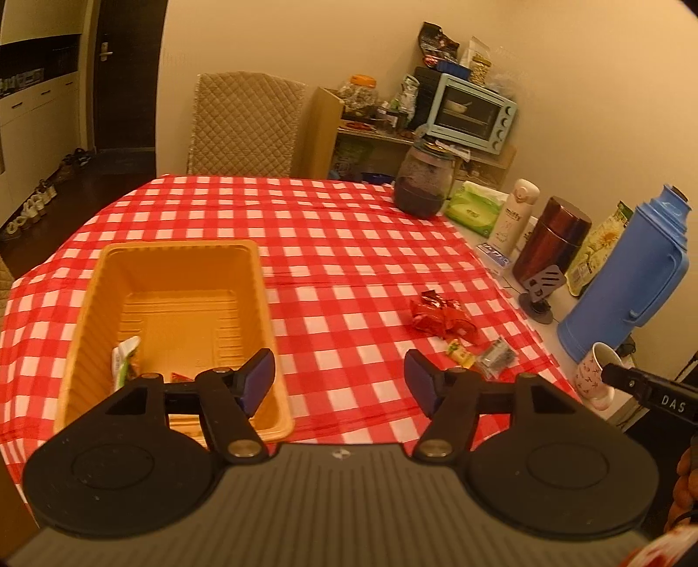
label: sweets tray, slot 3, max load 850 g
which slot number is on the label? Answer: slot 3
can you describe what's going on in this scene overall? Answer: a black gripper is held over a table with a red and white checked cloth, with an orange tray on the left and a few small wrapped items on the right. flasks, a mug and other household things stand along the right side, and a toaster oven sits on a shelf at the back. part of a person's hand shows at the right edge.
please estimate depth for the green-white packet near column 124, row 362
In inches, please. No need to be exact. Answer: It's 11 inches away.
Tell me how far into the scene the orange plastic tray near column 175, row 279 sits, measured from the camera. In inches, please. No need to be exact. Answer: It's about 16 inches away.
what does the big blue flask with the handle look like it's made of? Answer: plastic, at least on the outside
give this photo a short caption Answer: a gripper reaches over a checked dining table with a tray and some wrapped items on it.
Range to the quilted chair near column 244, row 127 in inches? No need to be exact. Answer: It's about 45 inches away.
